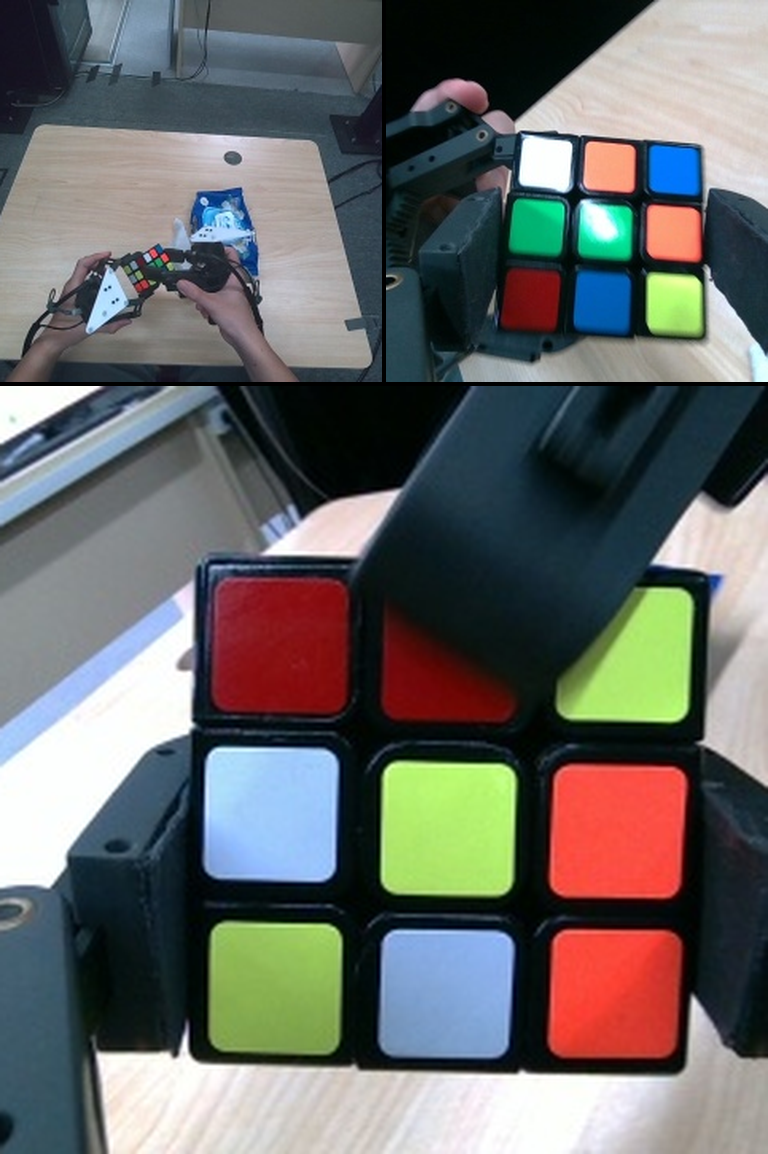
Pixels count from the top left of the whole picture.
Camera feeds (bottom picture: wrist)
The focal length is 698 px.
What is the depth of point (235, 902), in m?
0.085
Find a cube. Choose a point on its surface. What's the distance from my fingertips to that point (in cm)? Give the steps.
Where the fingertips would meet: pixel (412, 782), depth ≈ 11.2 cm
Cube: pixel (450, 826), depth ≈ 8.3 cm
Forward = object depth - fingertip depth = 8.3 - 11.2 = -2.9 cm
Right of the fingertips ≈ 0.2 cm
Down from the fingertips ≈ 0.5 cm
Distance = sqrt(forward^2 + right^2 + down^2) = sqrt((-2.9)^2 + 0.2^2 + 0.5^2) = 2.9 cm
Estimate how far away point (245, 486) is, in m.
1.894
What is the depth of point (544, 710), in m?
0.082
